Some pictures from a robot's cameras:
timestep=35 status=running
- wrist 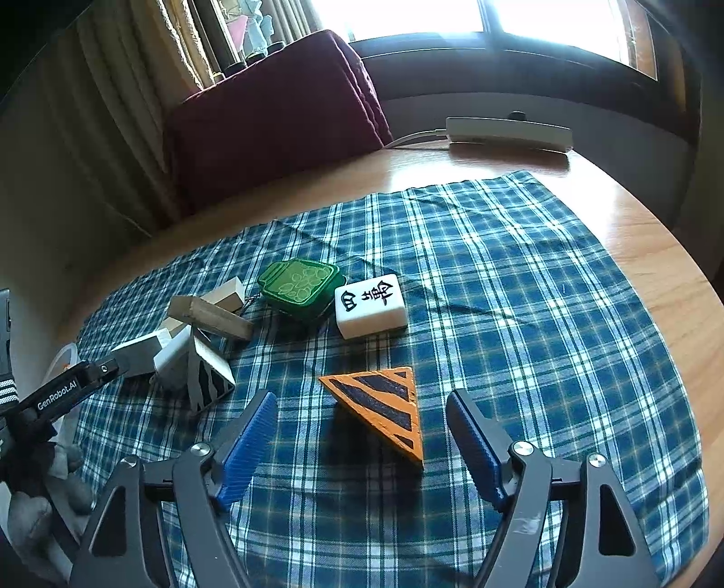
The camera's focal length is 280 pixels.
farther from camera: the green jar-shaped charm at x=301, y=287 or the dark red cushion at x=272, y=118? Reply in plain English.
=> Of the green jar-shaped charm at x=301, y=287 and the dark red cushion at x=272, y=118, the one with the larger depth is the dark red cushion.
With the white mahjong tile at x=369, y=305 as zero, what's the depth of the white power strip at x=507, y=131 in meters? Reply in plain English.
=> With the white mahjong tile at x=369, y=305 set to zero depth, the white power strip at x=507, y=131 sits at 0.127 meters.
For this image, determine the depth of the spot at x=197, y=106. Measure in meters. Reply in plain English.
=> The range from the camera to the spot at x=197, y=106 is 0.350 meters.
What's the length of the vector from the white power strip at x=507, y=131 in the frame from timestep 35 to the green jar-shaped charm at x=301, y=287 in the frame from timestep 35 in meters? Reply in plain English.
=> Between the white power strip at x=507, y=131 in the frame from timestep 35 and the green jar-shaped charm at x=301, y=287 in the frame from timestep 35, the distance is 0.353 meters.
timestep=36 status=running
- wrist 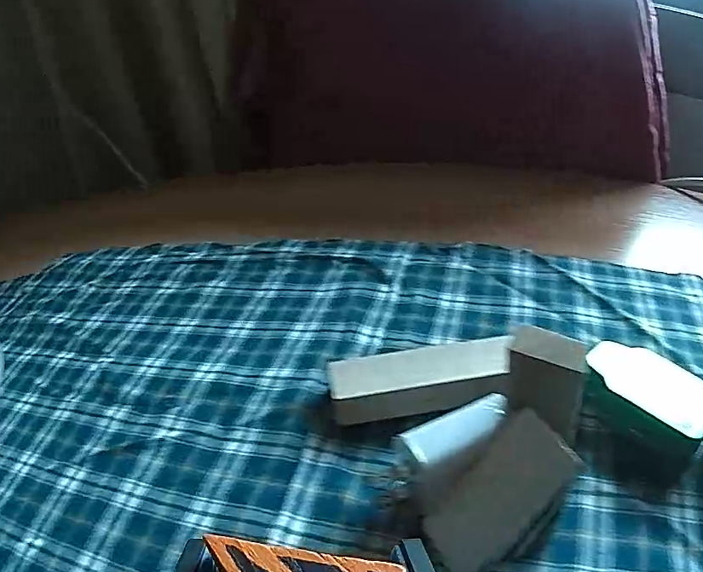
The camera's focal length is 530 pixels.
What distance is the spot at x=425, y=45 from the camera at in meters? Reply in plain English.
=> From the lens, the spot at x=425, y=45 is about 0.482 meters away.
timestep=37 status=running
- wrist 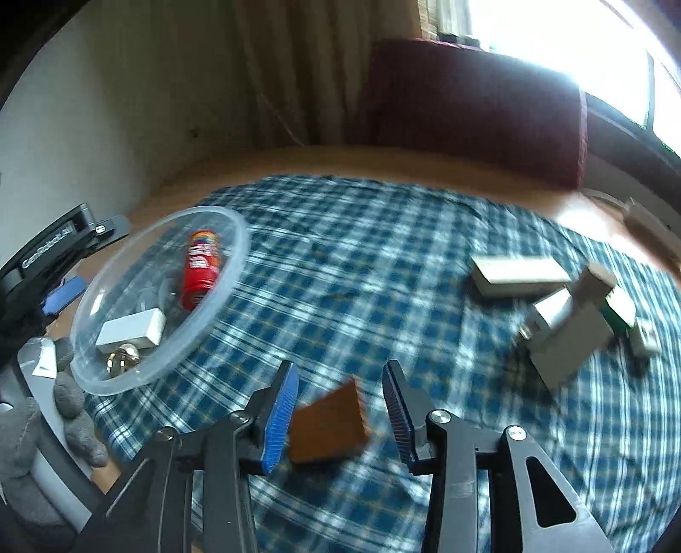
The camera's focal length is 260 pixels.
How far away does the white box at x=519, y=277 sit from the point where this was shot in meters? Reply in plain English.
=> Along the camera's viewing axis, the white box at x=519, y=277 is 0.160 meters out.
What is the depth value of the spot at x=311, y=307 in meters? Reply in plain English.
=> The spot at x=311, y=307 is at a depth of 0.187 meters.
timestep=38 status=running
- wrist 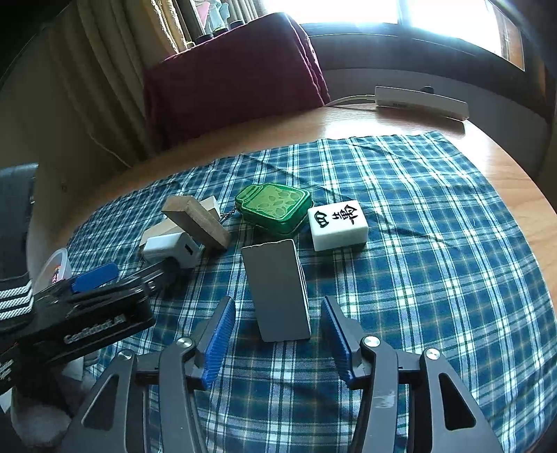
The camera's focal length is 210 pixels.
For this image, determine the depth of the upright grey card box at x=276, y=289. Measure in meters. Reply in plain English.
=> The upright grey card box at x=276, y=289 is at a depth of 0.113 meters.
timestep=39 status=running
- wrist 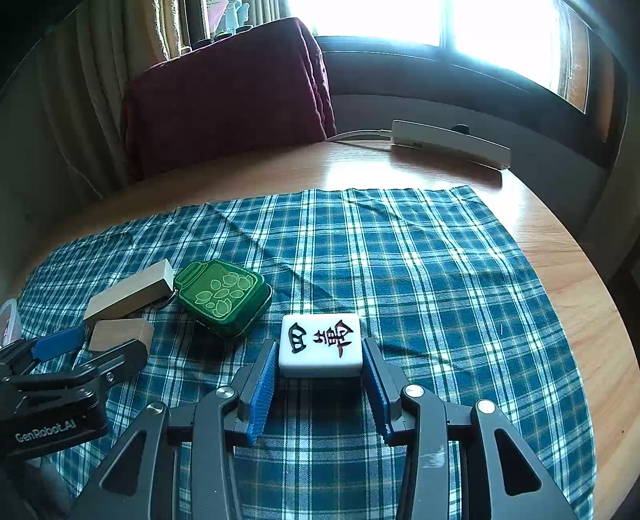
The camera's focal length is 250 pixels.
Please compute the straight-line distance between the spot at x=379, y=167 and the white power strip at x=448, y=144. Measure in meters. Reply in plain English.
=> The segment joining the spot at x=379, y=167 and the white power strip at x=448, y=144 has a length of 0.124 meters.
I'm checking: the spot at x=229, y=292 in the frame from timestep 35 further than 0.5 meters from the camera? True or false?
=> false
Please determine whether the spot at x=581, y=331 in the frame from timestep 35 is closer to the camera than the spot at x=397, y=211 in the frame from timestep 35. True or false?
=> true
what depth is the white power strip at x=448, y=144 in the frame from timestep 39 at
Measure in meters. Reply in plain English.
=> The camera sees the white power strip at x=448, y=144 in the frame from timestep 39 at a depth of 0.278 meters.
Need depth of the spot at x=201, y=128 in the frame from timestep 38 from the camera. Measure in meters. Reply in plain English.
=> Seen from the camera, the spot at x=201, y=128 in the frame from timestep 38 lies at a depth of 0.449 meters.
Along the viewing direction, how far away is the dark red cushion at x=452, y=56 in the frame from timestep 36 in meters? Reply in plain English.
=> Looking through the camera, the dark red cushion at x=452, y=56 in the frame from timestep 36 is about 0.474 meters away.
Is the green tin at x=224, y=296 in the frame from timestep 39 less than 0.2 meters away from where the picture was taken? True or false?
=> true
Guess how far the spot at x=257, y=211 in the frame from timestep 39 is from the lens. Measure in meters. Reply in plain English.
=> Seen from the camera, the spot at x=257, y=211 in the frame from timestep 39 lies at a depth of 0.221 meters.
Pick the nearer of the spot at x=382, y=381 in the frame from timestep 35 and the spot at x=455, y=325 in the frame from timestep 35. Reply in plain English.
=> Looking at the spot at x=382, y=381 in the frame from timestep 35 and the spot at x=455, y=325 in the frame from timestep 35, what sits nearer the lens is the spot at x=382, y=381 in the frame from timestep 35.
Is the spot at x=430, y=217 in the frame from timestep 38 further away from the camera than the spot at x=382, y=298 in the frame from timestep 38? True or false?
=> true
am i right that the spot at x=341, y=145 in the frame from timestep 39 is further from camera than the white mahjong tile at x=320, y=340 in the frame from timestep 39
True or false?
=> true
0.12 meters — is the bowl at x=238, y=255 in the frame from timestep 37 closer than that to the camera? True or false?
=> false
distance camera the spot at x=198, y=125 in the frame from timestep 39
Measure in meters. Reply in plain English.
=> The spot at x=198, y=125 in the frame from timestep 39 appears at a camera distance of 0.342 meters.
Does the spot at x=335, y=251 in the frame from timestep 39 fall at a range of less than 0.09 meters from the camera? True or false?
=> false
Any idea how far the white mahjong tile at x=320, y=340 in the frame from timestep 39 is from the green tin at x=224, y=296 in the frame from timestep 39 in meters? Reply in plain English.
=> The distance from the white mahjong tile at x=320, y=340 in the frame from timestep 39 to the green tin at x=224, y=296 in the frame from timestep 39 is 0.060 meters.
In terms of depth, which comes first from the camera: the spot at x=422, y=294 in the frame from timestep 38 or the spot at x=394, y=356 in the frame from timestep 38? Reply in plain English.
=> Of the spot at x=422, y=294 in the frame from timestep 38 and the spot at x=394, y=356 in the frame from timestep 38, the lower depth value goes to the spot at x=394, y=356 in the frame from timestep 38.
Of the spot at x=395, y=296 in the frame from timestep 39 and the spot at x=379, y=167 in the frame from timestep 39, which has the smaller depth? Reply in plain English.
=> Weighing the spot at x=395, y=296 in the frame from timestep 39 against the spot at x=379, y=167 in the frame from timestep 39 for camera distance, the nearer is the spot at x=395, y=296 in the frame from timestep 39.
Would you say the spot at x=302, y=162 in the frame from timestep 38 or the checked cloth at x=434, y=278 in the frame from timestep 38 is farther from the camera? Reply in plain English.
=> Between the spot at x=302, y=162 in the frame from timestep 38 and the checked cloth at x=434, y=278 in the frame from timestep 38, the more distant from the lens is the spot at x=302, y=162 in the frame from timestep 38.
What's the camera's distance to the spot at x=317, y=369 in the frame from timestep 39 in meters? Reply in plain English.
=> The estimated depth of the spot at x=317, y=369 in the frame from timestep 39 from the camera is 0.105 meters.
